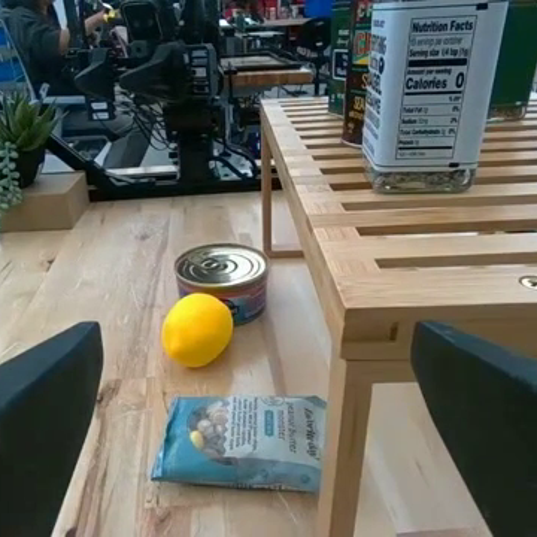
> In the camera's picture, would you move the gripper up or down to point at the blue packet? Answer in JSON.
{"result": "down"}
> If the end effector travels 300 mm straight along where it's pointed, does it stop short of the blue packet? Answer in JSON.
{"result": false}
